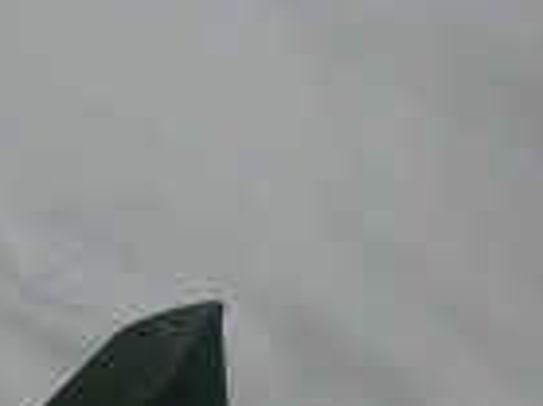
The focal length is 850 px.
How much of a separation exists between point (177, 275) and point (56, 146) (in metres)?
0.039

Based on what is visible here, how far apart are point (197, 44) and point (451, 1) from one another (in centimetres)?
5.0

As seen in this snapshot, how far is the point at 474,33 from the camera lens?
6.15 inches

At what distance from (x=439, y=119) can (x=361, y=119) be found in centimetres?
1.4

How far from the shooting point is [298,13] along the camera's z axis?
0.569 ft

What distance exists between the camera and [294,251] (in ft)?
0.461

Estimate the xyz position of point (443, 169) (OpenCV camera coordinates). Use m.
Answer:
(0.029, -0.006, 0.143)

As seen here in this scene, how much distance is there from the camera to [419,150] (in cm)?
14.7

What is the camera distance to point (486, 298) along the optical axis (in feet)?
0.377

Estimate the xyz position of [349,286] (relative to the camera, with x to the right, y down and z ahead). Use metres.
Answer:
(0.013, 0.013, 0.135)

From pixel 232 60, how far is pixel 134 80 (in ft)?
0.062

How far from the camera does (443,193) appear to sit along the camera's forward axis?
0.138m

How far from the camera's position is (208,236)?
146mm

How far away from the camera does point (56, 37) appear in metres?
0.185

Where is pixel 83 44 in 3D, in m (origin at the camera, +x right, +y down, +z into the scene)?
(-0.035, -0.030, 0.182)

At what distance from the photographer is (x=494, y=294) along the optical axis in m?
0.115
